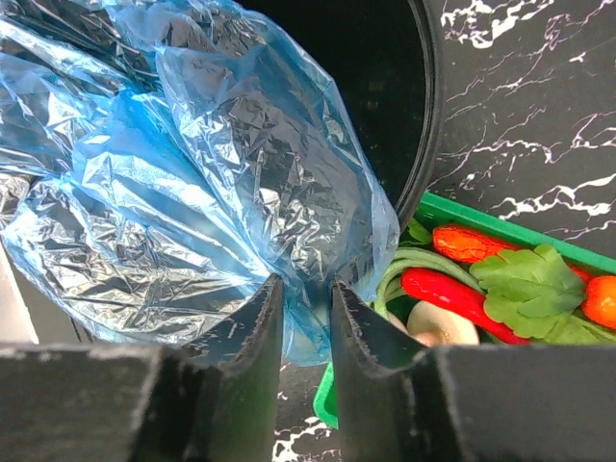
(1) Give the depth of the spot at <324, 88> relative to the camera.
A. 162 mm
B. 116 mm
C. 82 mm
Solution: A. 162 mm
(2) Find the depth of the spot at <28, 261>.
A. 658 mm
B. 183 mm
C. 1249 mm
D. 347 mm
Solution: B. 183 mm
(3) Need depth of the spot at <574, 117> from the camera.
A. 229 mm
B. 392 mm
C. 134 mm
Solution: B. 392 mm
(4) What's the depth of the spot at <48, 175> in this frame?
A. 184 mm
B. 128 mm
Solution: A. 184 mm
